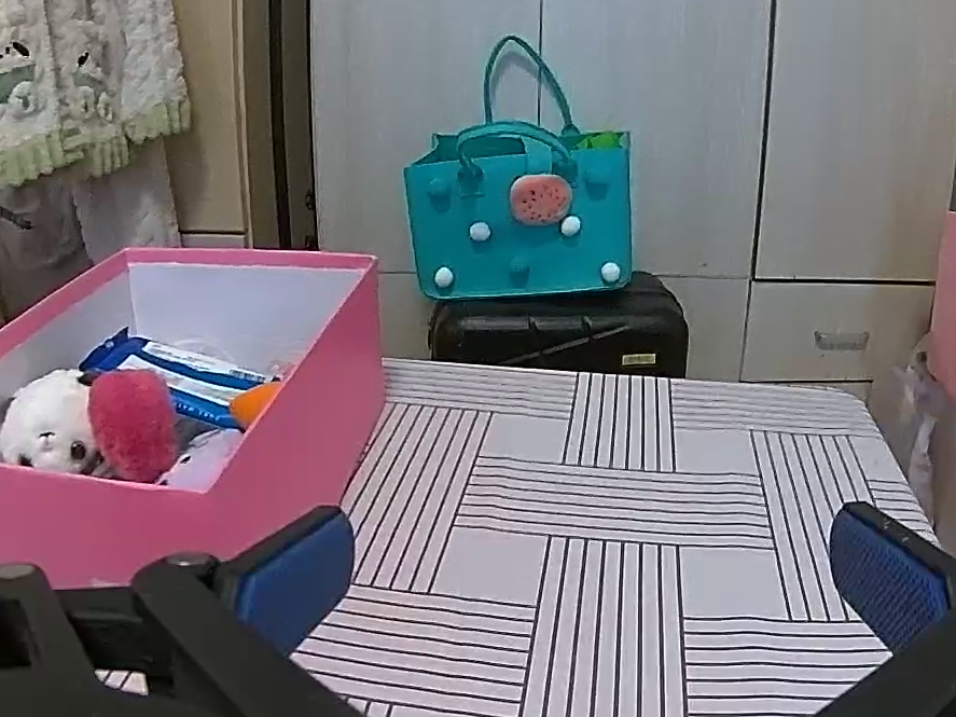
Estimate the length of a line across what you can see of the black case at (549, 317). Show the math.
Real span ≈ 35.9 cm
Opposite edges: (433, 310), (689, 326)
Apparent span = √((689 − 433)² + (326 − 310)²) = 256 px
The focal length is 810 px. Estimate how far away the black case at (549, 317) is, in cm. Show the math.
Distance from the camera = focal length × real span ÷ apparent span = 810 × 35.9 ÷ 256 = 113.6 cm
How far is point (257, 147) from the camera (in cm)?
133.9
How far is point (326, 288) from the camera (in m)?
0.54
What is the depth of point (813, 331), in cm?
137.0
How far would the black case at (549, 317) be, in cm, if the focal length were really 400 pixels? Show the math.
Distance from the camera = focal length × real span ÷ apparent span = 400 × 35.9 ÷ 256 = 56.1 cm
